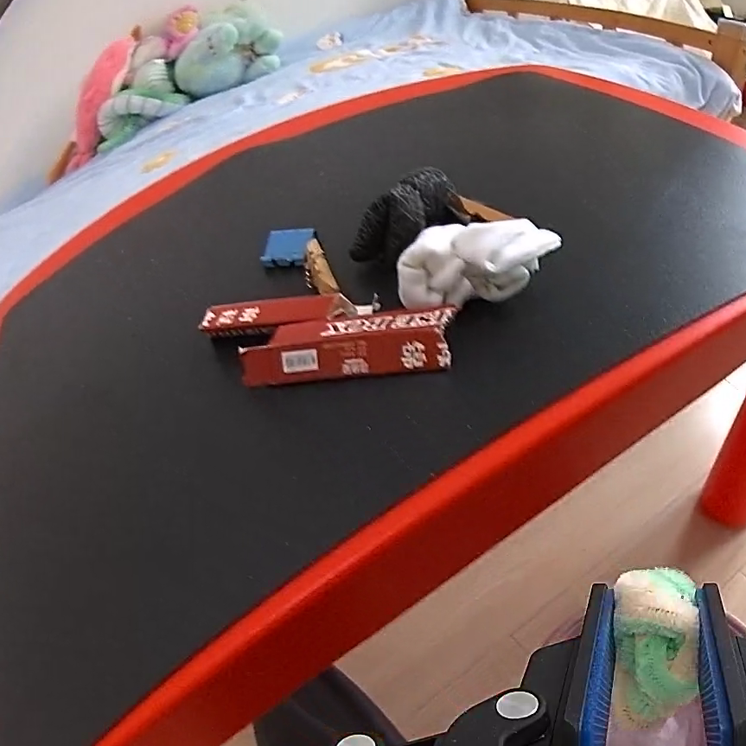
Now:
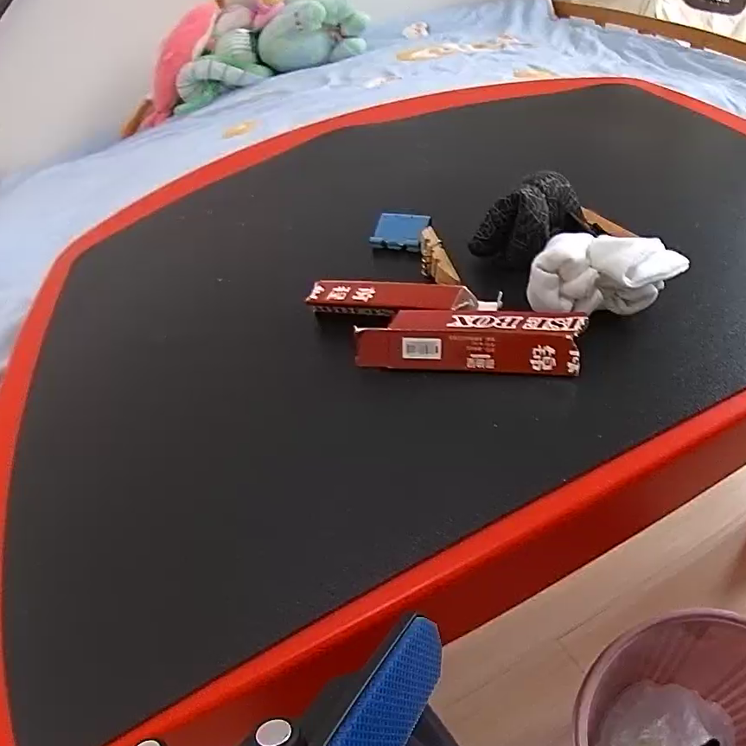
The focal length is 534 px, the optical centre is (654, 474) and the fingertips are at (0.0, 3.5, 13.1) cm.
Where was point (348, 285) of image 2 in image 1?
[236, 308]
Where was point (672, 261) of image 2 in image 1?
[541, 240]
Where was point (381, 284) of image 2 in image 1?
[265, 302]
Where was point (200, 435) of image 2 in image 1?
[116, 470]
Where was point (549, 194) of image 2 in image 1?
[424, 190]
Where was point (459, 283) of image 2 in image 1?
[336, 291]
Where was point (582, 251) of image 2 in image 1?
[447, 243]
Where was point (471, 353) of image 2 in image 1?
[345, 359]
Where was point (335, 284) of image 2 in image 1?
[225, 309]
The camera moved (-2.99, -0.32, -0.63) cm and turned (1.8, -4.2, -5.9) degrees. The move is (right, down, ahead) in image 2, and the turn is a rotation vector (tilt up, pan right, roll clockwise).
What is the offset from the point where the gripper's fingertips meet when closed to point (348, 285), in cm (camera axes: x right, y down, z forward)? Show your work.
In image 1: (236, 308)
Lens distortion: too large to triangulate
Depth: about 20.1 cm
Right of the camera: about -13.8 cm
Down from the camera: about -8.5 cm
Offset = (right, down, depth) - fingertips = (-13.8, -8.5, 20.1) - (0.0, 3.5, 13.1) = (-13.8, -12.0, 7.0) cm
Is that point where the fingertips would close? no
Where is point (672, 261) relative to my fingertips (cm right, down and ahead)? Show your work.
In image 1: (541, 240)
Lens distortion: too large to triangulate
Depth: about 21.8 cm
Right of the camera: about 0.8 cm
Down from the camera: about -9.2 cm
Offset = (right, down, depth) - fingertips = (0.8, -9.2, 21.8) - (0.0, 3.5, 13.1) = (0.8, -12.7, 8.7) cm
Is that point where the fingertips would close? no
